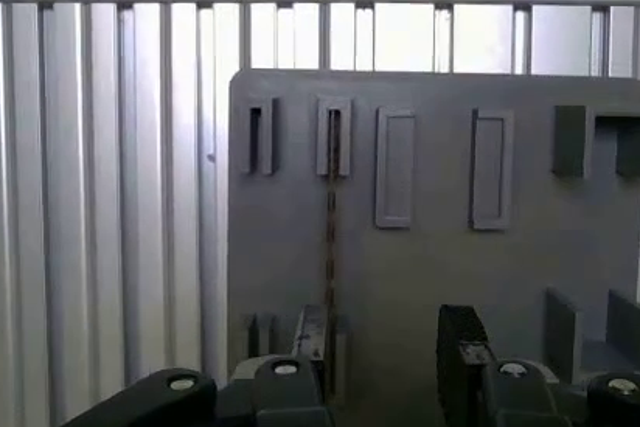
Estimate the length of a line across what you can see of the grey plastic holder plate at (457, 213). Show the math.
True size: about 20.5 cm
Opposite edges: (228, 273), (635, 282)
Size in pixels = sqrt((635 - 228)^2 + (282 - 273)^2) = 407 px
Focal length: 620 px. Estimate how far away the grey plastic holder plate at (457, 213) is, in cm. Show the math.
Distance = focal length * true size / size in pixels = 620 * 20.5 / 407 = 31.2 cm
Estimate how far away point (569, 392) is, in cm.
11.4
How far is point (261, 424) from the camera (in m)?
0.093
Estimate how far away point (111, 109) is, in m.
0.307
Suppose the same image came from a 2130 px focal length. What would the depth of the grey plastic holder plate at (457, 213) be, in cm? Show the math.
Distance = focal length * true size / size in pixels = 2130 * 20.5 / 407 = 107.3 cm
